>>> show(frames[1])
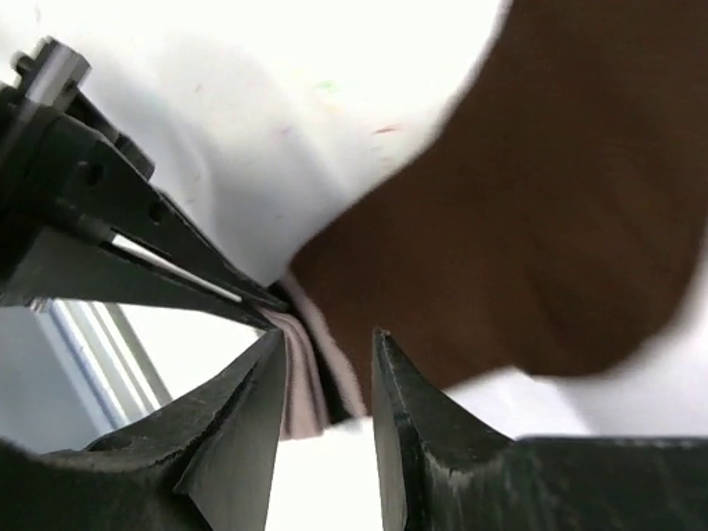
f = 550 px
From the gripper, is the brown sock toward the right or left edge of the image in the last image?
right

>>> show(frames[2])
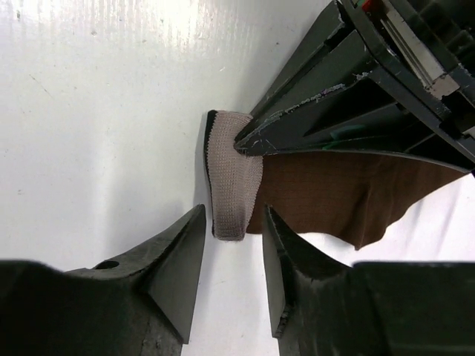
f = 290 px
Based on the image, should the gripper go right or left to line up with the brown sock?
right

